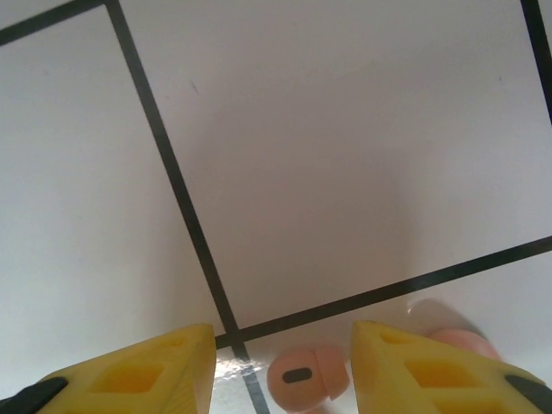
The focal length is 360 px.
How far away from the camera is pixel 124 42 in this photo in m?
0.094

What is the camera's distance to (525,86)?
0.296 feet

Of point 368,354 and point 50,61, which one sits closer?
point 368,354

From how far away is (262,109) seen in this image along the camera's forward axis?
0.310 ft

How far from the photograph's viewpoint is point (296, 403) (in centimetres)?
9.1

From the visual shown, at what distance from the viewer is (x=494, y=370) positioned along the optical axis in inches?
2.53

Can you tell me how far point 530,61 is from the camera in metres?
0.089

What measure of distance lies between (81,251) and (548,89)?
13.3 centimetres

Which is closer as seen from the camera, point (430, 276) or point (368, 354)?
point (368, 354)

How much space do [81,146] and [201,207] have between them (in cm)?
3.8

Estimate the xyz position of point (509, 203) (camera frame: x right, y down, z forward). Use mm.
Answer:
(62, -1, 94)

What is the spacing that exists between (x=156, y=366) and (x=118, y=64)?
3.02 inches

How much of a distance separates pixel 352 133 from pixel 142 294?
0.074 meters

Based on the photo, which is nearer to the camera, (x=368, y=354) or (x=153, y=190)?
(x=368, y=354)

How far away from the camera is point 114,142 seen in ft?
0.321

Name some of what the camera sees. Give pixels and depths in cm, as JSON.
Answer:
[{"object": "salmon-pink earbud", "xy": [307, 379], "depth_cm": 9.1}]

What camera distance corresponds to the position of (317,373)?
0.302 ft

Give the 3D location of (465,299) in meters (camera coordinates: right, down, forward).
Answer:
(0.052, 0.025, 0.098)
